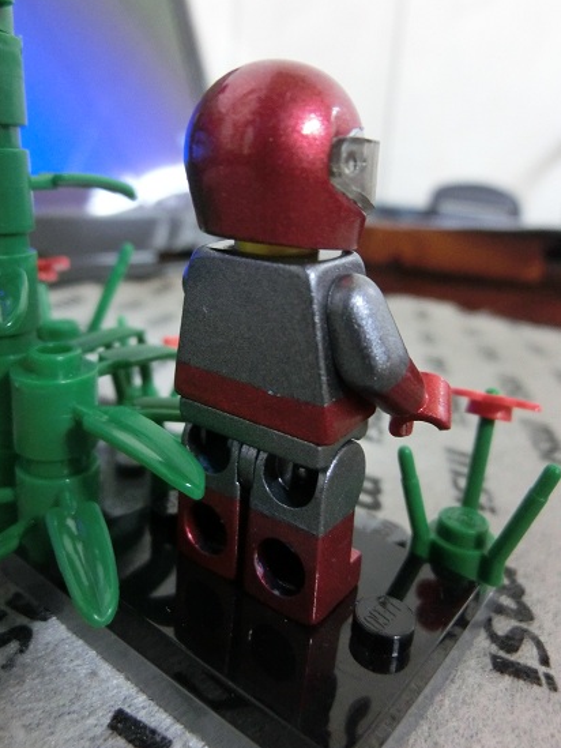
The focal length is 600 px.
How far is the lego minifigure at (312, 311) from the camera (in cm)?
5.2
